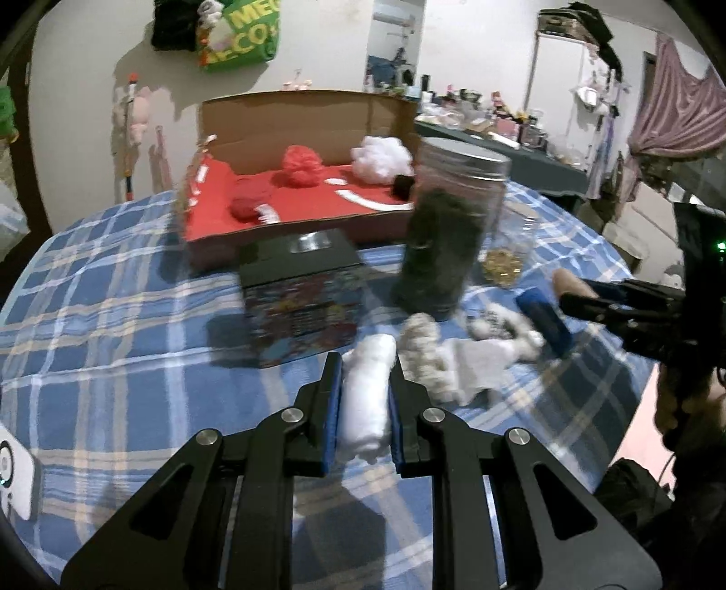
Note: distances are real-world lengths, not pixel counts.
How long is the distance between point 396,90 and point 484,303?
1.348 m

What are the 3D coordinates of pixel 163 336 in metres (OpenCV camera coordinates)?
(-0.143, 0.034, 0.165)

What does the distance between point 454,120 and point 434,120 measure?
0.368 feet

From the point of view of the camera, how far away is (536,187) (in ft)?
3.526

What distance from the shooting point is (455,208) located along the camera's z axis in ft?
0.508

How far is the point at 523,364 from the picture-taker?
18.4 centimetres

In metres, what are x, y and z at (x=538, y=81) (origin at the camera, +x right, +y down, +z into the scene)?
(1.295, -1.520, 1.293)

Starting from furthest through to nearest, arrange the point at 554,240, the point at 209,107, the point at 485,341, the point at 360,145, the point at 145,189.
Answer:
the point at 145,189 > the point at 360,145 > the point at 554,240 > the point at 209,107 > the point at 485,341

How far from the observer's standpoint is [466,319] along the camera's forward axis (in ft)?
0.708

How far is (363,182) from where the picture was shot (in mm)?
415

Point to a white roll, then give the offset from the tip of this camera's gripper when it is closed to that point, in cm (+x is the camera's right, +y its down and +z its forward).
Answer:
(365, 400), offset (0.2, 0.2, -4.2)

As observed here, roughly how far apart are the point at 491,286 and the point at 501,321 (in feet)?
0.187

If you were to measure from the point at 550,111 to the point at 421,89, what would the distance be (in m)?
1.078

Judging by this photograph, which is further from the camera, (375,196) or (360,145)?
(360,145)

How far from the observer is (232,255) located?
0.221 meters

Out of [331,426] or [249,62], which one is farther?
[249,62]

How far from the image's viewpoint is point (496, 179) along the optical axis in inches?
5.52

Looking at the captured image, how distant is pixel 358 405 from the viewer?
87mm
